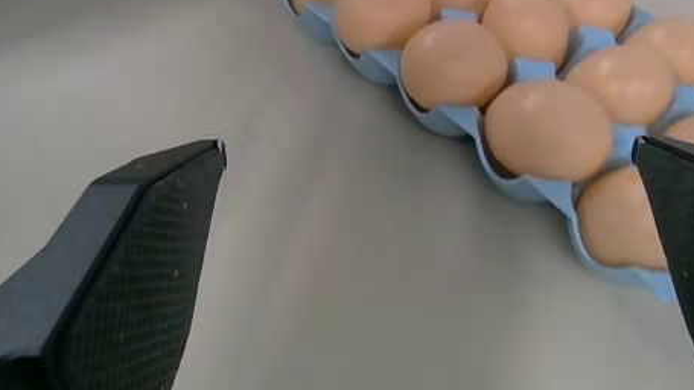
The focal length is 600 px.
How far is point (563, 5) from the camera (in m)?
0.321
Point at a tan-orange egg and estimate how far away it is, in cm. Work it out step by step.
Position in the image: (618, 232)
Opposite edges: (602, 176), (629, 265)
Span in the image = √((629 − 602)² + (265 − 176)²) = 93 px
Physical span ≈ 3.3 cm
Distance from the camera = focal length × physical span / span in the image = 600 × 3.3 / 93 = 21.3 cm
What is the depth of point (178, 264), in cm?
8.3
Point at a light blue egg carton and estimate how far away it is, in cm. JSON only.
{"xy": [378, 64], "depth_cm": 28.1}
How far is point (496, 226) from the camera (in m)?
0.245
